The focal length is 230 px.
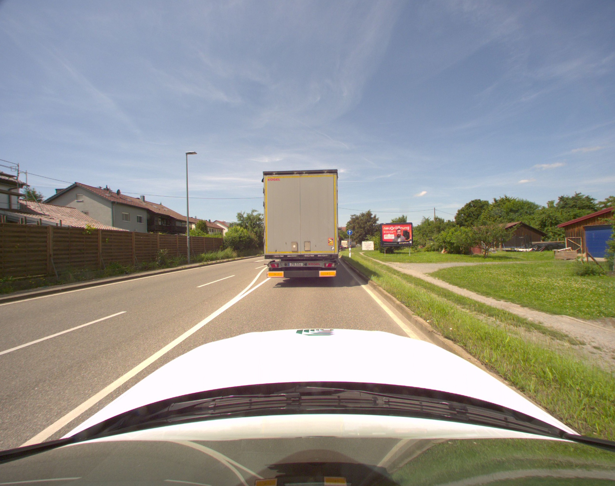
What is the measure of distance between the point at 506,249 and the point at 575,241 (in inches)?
330

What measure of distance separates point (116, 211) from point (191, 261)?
2443cm

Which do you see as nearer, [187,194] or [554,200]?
[187,194]

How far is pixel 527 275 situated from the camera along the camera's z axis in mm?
11196

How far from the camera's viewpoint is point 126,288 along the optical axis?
7.94 meters

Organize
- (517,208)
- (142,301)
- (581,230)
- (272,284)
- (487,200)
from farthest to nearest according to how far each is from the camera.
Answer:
(487,200) > (517,208) > (581,230) > (272,284) > (142,301)

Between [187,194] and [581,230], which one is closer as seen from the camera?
[187,194]

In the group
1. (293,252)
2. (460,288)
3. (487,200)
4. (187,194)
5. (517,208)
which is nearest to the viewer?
(293,252)

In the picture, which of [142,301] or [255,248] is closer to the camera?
[142,301]

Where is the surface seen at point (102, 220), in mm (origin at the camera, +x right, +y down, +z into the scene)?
(-28425, -2892, 31188)

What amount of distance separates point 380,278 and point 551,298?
499 cm

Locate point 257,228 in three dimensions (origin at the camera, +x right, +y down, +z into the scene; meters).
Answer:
(-7.58, -1.81, 31.95)

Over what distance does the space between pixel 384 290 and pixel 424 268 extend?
1160 cm

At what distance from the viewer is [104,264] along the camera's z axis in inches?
414

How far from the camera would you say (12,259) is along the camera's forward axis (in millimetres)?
7419

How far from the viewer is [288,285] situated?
26.9ft

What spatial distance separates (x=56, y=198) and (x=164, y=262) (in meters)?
31.7

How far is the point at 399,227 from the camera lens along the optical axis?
27.8 meters

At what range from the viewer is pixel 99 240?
10.3 metres

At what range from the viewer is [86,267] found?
31.7ft

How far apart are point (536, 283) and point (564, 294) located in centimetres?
192

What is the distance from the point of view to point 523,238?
3260cm

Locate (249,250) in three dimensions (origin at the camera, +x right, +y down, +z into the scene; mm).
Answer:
(-7578, 1039, 27841)
